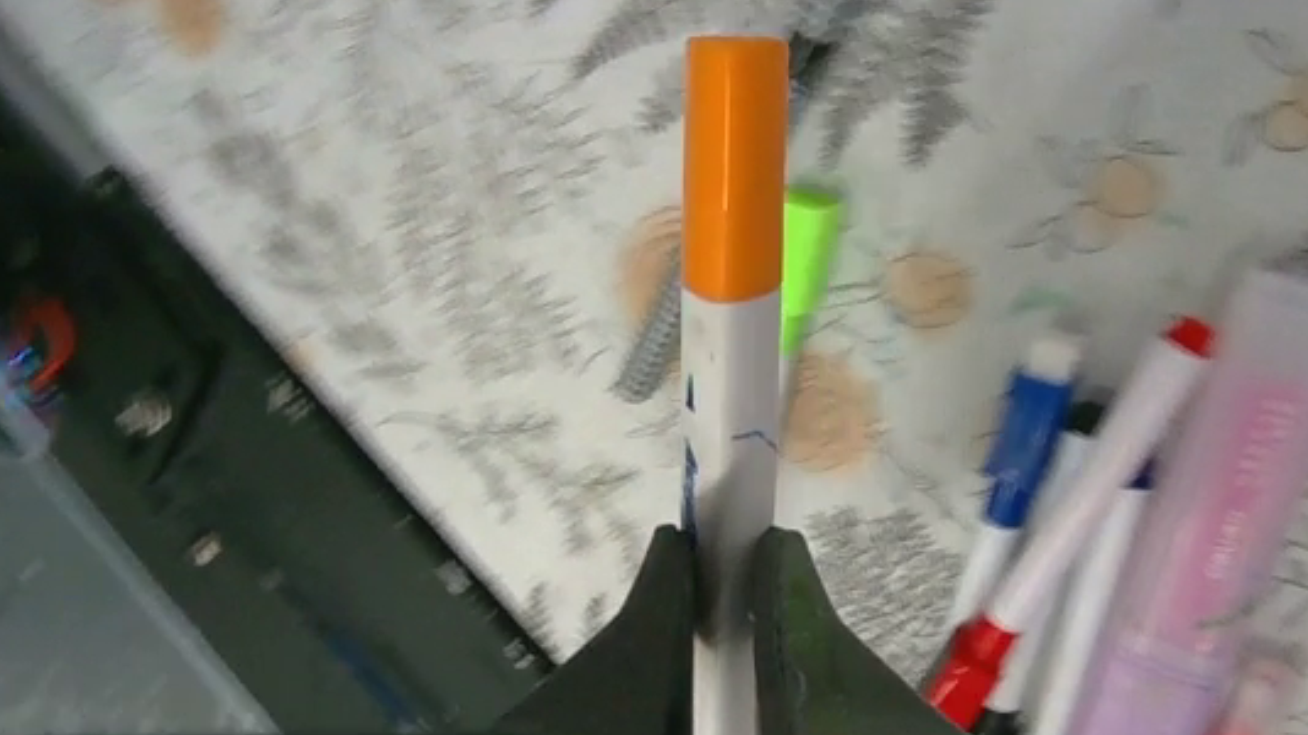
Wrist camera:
the orange cap at (733, 62) length estimate: 3.0 cm
the orange cap at (733, 62) est. width: 1.2 cm
camera-to-orange cap at (733, 62) distance: 12.1 cm
